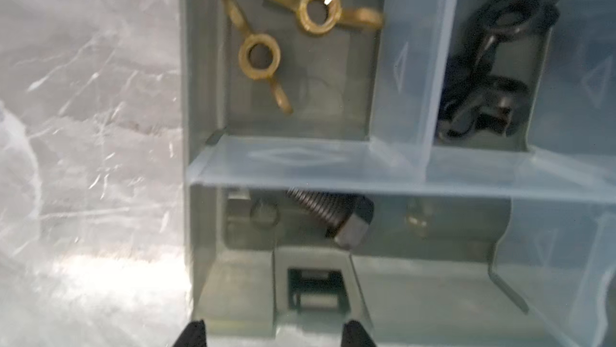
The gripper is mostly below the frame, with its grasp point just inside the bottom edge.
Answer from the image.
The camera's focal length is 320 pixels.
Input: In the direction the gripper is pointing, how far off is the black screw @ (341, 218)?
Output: 54 millimetres
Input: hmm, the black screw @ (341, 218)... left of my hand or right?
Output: right
